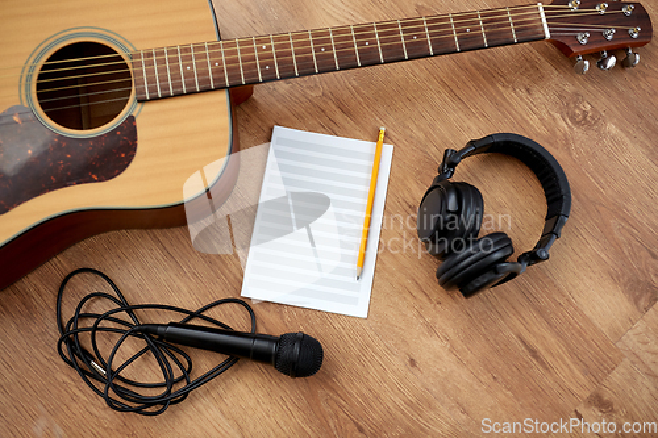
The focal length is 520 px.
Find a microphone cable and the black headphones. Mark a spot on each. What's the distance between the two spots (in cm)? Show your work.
Microphone cable: pixel (130, 329), depth ~ 59.2 cm
Black headphones: pixel (466, 215), depth ~ 54.2 cm
Difference across the image ~ 38.9 cm
Depth difference = 59.2 - 54.2 = 5.0 cm
Distance = sqrt(difference across the image**2 + depth difference**2) = sqrt(38.9**2 + 5.0**2) = 39.2 cm
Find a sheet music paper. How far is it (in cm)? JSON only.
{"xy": [316, 222], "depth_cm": 65.0}
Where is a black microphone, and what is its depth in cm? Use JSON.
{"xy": [248, 346], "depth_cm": 58.3}
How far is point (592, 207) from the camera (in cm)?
65.7
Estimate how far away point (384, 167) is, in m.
0.660
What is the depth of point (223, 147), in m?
0.577
